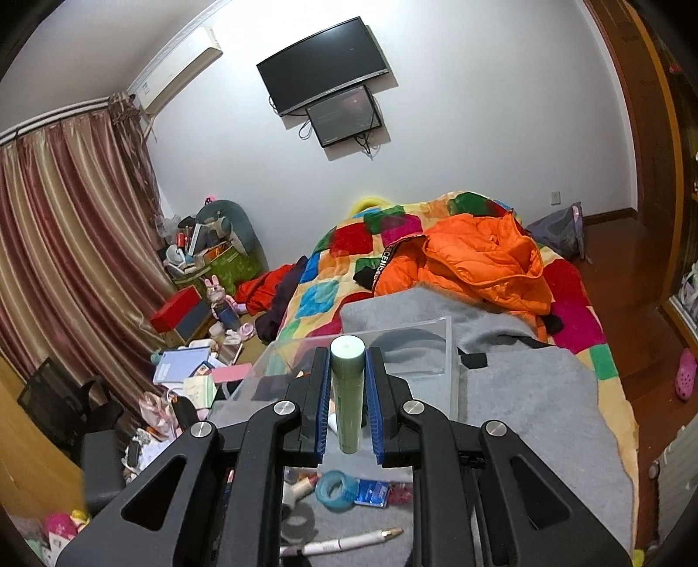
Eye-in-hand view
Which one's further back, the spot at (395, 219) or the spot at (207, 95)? the spot at (207, 95)
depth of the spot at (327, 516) 0.19m
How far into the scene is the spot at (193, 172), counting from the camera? 1.76m
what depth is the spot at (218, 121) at 1.51m
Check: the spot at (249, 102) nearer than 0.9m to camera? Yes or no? no
